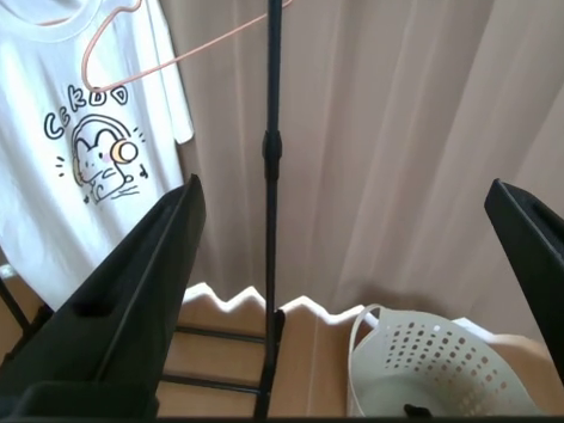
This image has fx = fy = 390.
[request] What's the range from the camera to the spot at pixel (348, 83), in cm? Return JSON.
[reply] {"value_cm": 82.5}
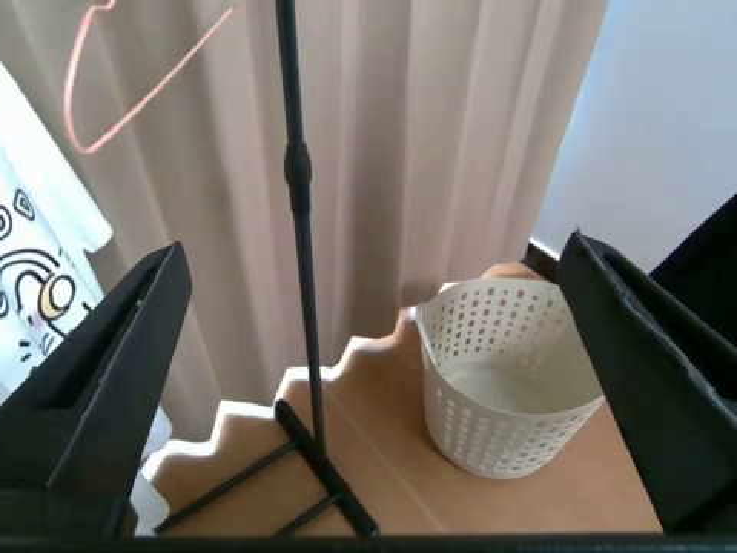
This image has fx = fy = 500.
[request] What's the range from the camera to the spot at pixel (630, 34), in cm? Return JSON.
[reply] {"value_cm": 118.6}
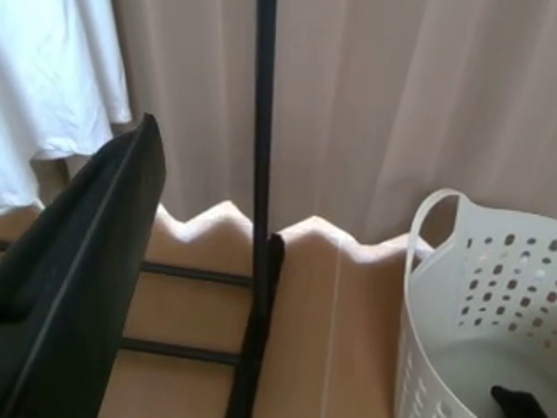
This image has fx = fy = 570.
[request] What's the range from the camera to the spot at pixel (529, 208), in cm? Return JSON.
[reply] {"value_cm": 106.8}
